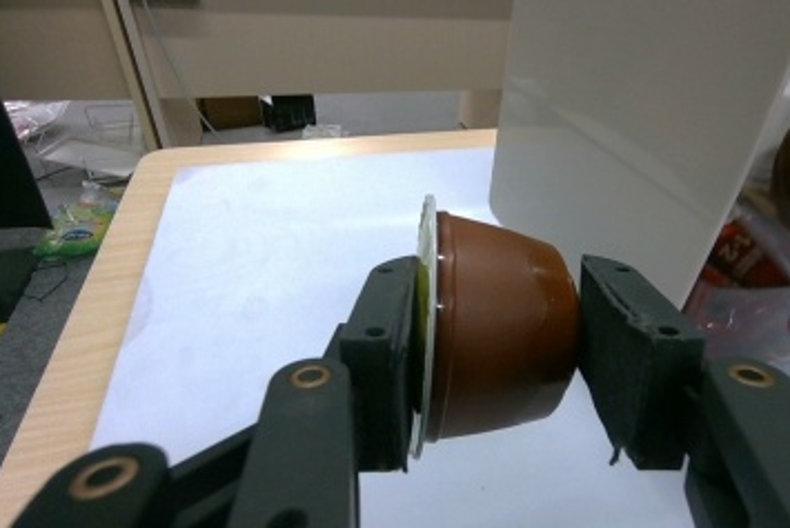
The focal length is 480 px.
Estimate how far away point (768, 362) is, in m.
0.197
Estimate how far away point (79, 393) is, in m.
0.213
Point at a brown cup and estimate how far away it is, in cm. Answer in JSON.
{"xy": [501, 321], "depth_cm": 8.7}
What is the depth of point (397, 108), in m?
2.385
